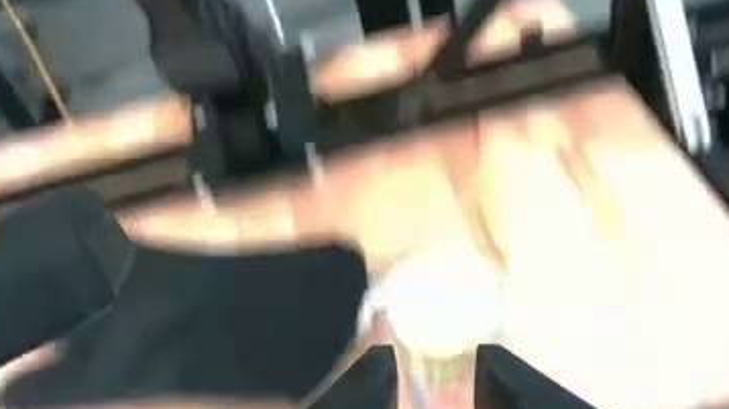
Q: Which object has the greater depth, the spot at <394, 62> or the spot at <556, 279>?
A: The spot at <394, 62>
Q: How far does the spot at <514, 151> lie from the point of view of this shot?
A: About 0.589 m
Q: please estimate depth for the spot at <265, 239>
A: About 0.571 m
